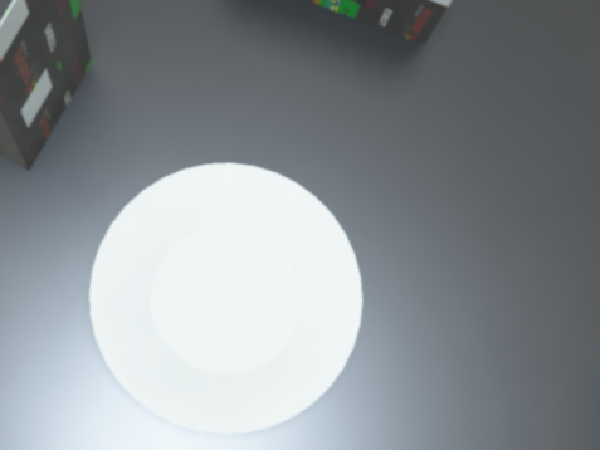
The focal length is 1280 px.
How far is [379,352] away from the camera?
0.711 metres

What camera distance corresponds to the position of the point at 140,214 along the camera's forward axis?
2.290ft

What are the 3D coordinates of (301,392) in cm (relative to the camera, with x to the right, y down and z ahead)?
(0.1, 9.1, 68.9)

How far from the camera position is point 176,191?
0.703m

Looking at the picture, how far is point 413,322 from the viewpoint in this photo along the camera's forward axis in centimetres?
71.6

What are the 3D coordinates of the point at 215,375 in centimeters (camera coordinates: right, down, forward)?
(-4.6, 8.2, 69.5)

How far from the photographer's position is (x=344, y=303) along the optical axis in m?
0.701

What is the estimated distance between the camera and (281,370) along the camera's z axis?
2.281ft

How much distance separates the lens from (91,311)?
68.4 cm

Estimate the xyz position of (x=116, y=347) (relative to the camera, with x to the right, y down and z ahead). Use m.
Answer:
(-0.099, 0.066, 0.683)

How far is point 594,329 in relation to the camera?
2.381 feet

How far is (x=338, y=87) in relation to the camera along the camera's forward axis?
0.737 metres
